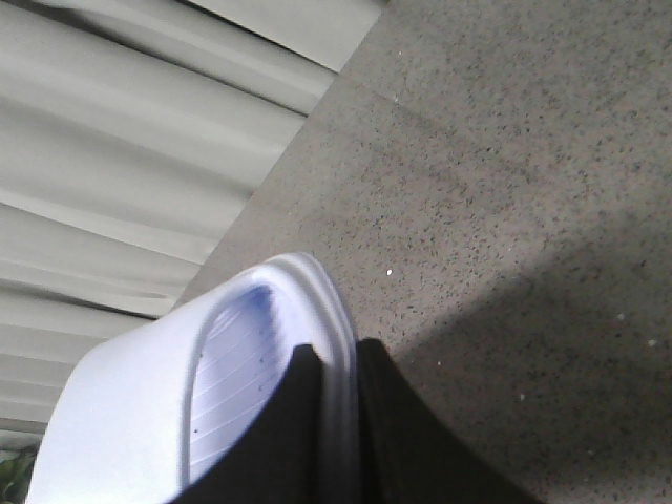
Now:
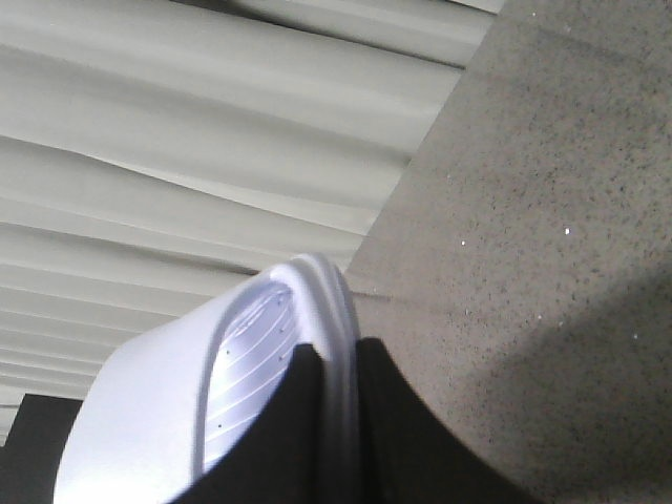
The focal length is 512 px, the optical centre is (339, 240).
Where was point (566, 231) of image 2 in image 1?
[388, 272]
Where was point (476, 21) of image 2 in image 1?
[318, 75]
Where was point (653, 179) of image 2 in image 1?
[455, 233]
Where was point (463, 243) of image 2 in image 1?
hidden
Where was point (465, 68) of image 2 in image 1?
[308, 116]
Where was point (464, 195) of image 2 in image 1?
[303, 233]
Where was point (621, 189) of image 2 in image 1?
[431, 239]
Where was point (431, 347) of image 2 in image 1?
hidden
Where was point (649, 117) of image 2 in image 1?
[454, 182]
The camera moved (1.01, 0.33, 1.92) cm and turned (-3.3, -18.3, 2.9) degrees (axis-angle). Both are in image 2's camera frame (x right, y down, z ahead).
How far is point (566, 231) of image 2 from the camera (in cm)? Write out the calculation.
Match in image 1: (388, 272)
Lens distortion: small
With the camera's turn undone = (388, 272) rotated by (3.3, 18.3, -2.9) degrees = (565, 237)
Disparity in y = 237 − 231 = 6 px, too small to triangulate
Estimated depth ≈ 34.6 cm
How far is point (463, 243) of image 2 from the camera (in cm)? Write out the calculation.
Match in image 1: hidden, so can't triangulate
Estimated depth ≈ 50.1 cm
